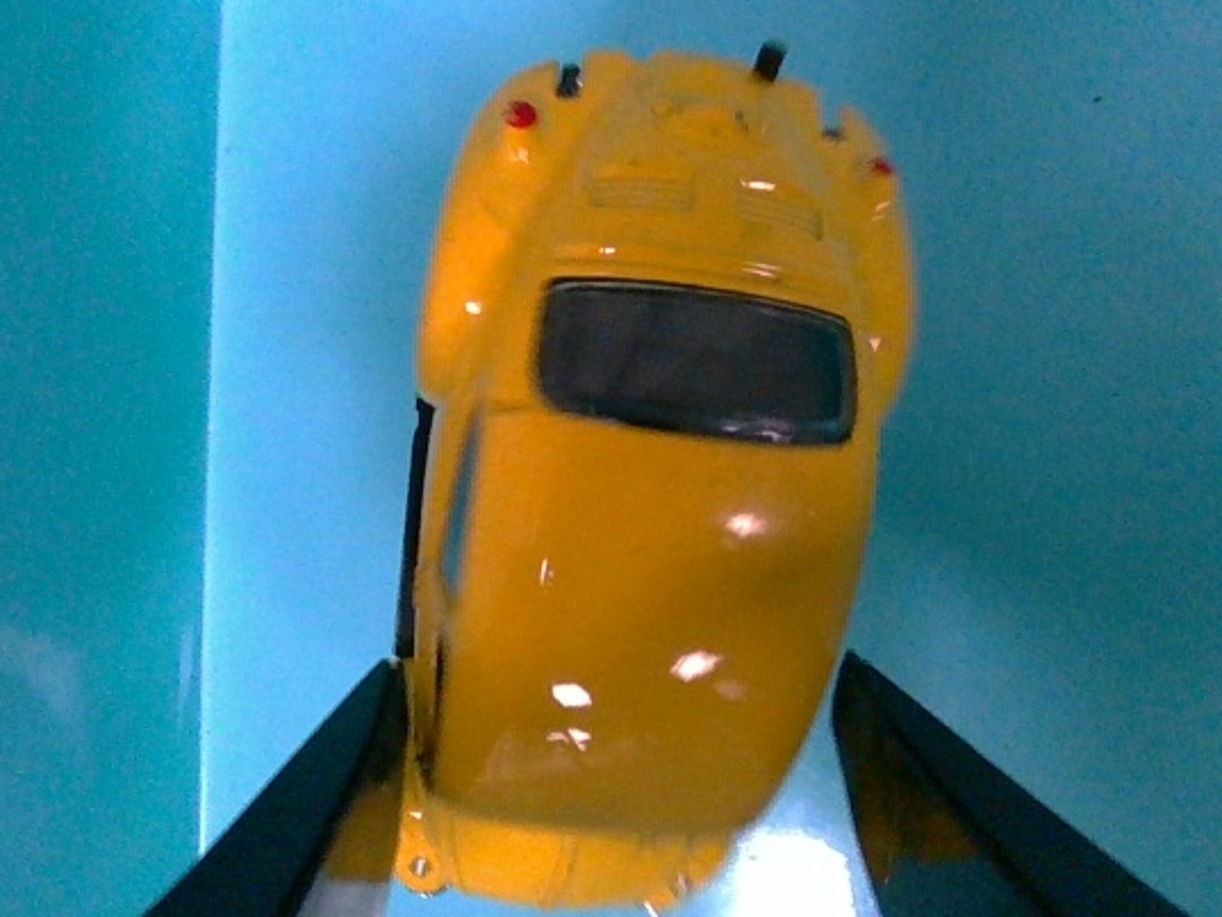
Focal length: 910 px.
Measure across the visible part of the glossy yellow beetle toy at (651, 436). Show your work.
Physical size ≈ 8.8 cm
Edge pixels: (589, 906), (701, 58)
Size in pixels = sqrt((701 - 589)^2 + (906 - 58)^2) = 855 px
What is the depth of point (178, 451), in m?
0.158
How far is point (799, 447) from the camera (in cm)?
7.8
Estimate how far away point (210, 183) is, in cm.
15.9
